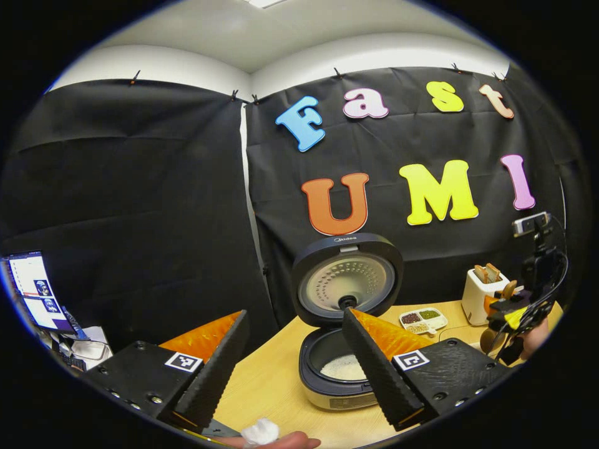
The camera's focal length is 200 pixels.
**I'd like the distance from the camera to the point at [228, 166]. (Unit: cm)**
95.5

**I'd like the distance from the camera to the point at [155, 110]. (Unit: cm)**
61.1

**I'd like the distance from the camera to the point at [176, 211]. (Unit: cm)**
72.8

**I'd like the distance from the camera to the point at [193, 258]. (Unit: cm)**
76.1

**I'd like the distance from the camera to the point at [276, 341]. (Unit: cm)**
51.9

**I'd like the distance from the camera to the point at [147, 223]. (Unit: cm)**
62.0

